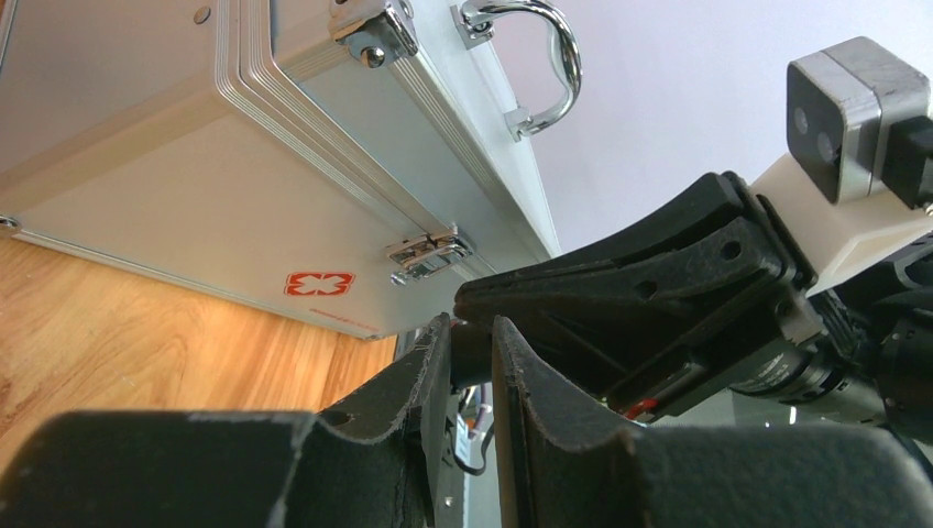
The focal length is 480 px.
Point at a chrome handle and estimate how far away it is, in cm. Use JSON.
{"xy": [564, 48], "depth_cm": 22.1}
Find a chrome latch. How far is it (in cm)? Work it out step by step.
Pixel: (429, 253)
Edge pixels: (399, 264), (468, 243)
Size in pixels = √((468 − 399)² + (264 − 243)²) = 72 px
True size ≈ 3.4 cm
Depth = focal length × true size / size in pixels = 480 × 3.4 / 72 = 22.7 cm
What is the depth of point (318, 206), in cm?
17.8
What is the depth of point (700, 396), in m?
0.195
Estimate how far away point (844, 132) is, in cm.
13.9
